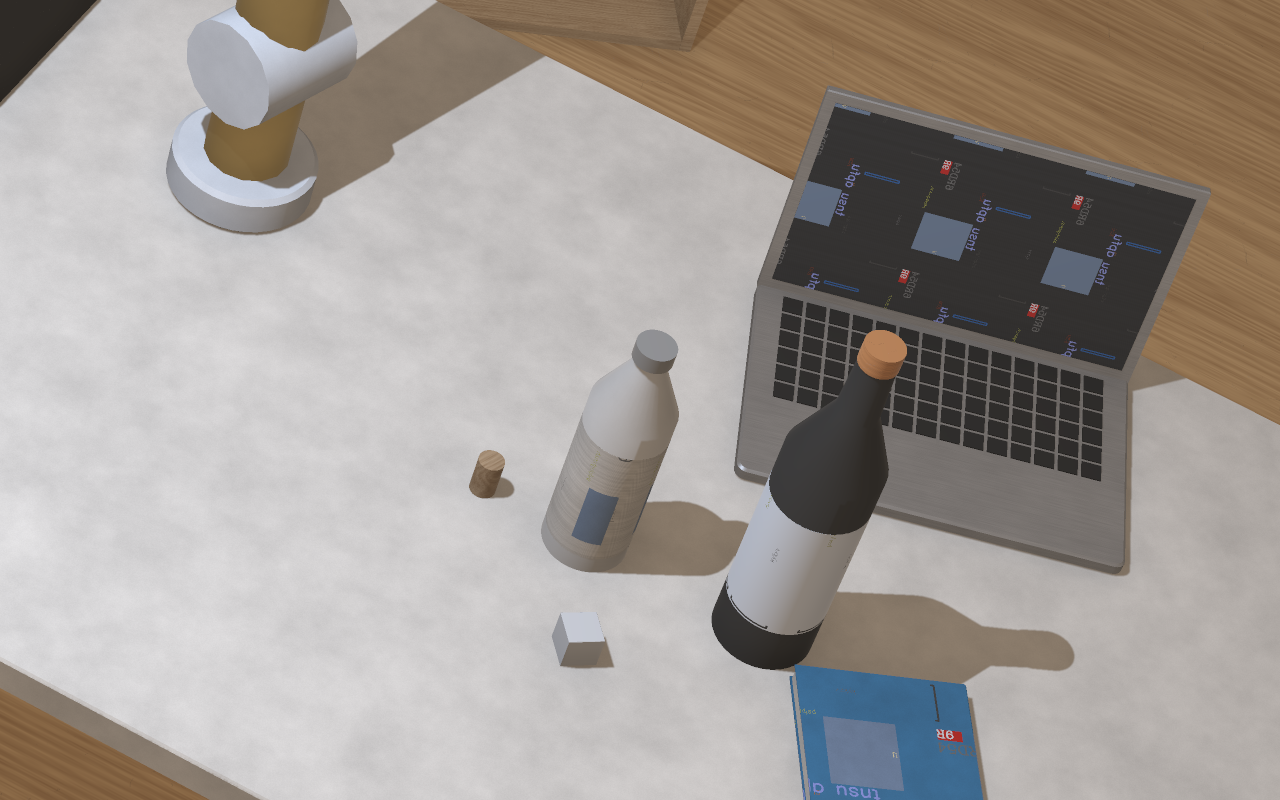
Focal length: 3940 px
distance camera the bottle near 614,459 Maybe 9ft.
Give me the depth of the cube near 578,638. It's 9ft away.
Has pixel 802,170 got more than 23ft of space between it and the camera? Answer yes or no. No
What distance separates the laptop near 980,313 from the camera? Roughly 10ft.
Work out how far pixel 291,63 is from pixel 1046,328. Somewhere around 2ft.
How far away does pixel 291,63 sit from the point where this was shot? Around 9ft.
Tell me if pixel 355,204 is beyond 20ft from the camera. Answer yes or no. No
